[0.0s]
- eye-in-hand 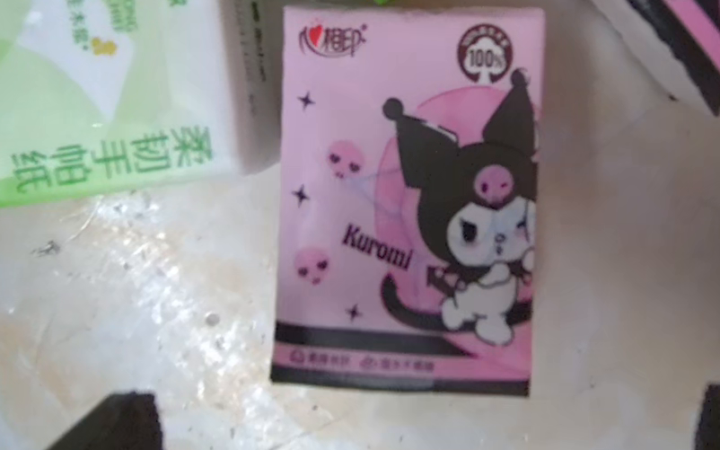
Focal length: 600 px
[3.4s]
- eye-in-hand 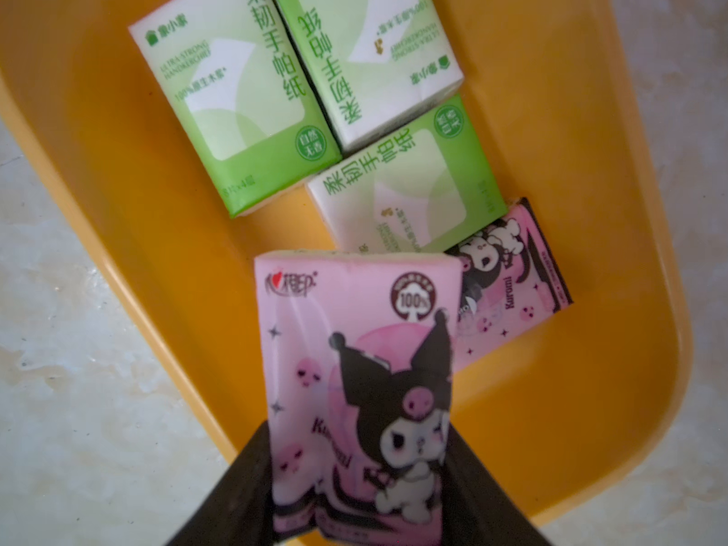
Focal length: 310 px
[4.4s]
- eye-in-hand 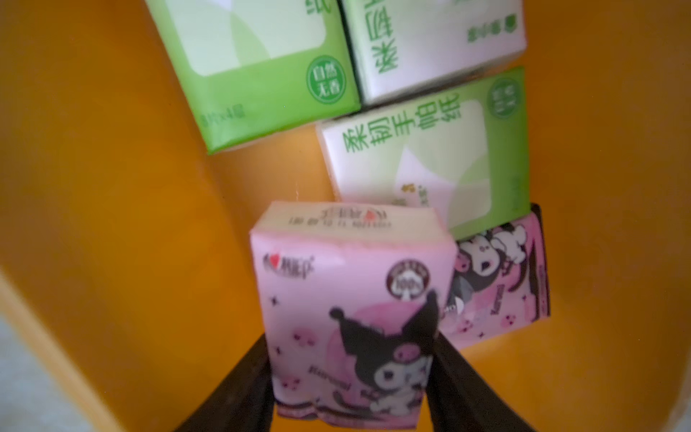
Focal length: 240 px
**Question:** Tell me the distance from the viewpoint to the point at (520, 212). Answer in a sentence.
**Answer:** Looking through the camera, the point at (520, 212) is about 9.3 centimetres away.

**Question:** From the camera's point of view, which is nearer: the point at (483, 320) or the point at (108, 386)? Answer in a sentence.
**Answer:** For the point at (483, 320) versus the point at (108, 386), closer to the camera is the point at (108, 386).

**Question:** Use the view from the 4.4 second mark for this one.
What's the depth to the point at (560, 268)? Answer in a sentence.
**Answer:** As far as I can tell, the point at (560, 268) is 10.2 centimetres from the camera.

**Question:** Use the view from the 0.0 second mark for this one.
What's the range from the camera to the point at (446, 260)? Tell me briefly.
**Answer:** The point at (446, 260) is at a depth of 12.2 centimetres.

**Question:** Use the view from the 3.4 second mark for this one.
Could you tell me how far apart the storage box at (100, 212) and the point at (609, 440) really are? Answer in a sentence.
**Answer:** The real-world distance between the storage box at (100, 212) and the point at (609, 440) is approximately 19.6 centimetres.

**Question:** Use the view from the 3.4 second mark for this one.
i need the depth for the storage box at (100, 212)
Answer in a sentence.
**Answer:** Seen from the camera, the storage box at (100, 212) lies at a depth of 8.9 centimetres.

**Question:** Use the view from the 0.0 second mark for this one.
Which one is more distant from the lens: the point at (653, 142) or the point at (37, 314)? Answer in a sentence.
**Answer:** Between the point at (37, 314) and the point at (653, 142), the one that lies farther from the camera is the point at (37, 314).

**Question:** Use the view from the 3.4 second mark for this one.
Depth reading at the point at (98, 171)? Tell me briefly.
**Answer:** The point at (98, 171) is at a depth of 9.3 centimetres.

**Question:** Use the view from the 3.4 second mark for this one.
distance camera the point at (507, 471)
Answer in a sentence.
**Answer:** The image puts the point at (507, 471) at a depth of 14.1 centimetres.

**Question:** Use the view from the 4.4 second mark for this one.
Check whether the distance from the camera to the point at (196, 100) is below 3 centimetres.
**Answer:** no

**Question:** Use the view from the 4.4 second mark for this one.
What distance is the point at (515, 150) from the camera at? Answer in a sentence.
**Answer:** From the lens, the point at (515, 150) is about 8.8 centimetres away.

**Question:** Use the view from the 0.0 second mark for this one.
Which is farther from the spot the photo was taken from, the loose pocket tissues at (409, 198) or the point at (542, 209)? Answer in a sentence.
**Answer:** Comparing the point at (542, 209) and the loose pocket tissues at (409, 198), the more distant object is the point at (542, 209).

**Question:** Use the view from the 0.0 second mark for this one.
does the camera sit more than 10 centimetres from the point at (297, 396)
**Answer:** yes

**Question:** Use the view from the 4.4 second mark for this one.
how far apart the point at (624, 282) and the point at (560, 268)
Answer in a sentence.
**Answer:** Measured point to point, the point at (624, 282) and the point at (560, 268) are 2.1 centimetres apart.

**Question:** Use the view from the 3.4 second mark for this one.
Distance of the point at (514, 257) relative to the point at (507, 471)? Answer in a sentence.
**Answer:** The 3D distance between the point at (507, 471) and the point at (514, 257) comes to 8.9 centimetres.

